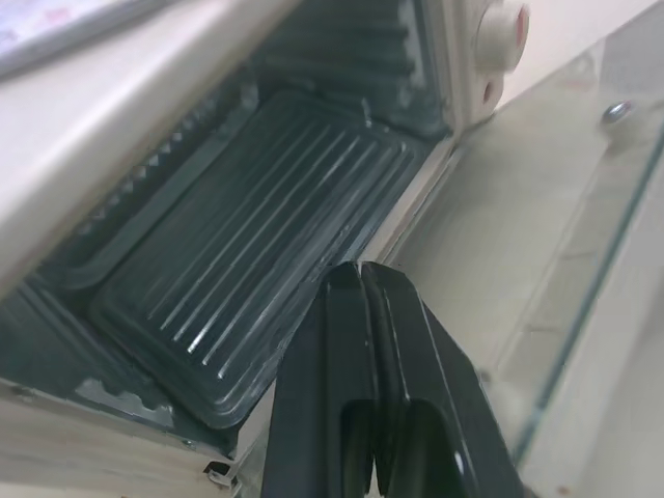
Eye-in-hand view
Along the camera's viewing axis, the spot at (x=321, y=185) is 29.2 centimeters out.
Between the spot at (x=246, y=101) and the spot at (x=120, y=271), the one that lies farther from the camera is the spot at (x=246, y=101).
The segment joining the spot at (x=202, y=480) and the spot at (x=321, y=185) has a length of 19.6 centimeters.
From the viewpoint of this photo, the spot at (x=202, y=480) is 16.1 centimeters away.
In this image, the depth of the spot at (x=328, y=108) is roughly 33.0 centimeters.
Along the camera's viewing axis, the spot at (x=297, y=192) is 29.4 centimeters out.
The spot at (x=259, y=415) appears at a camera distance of 19.0 centimeters.
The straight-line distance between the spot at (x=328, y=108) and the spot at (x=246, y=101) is 6.7 centimeters.
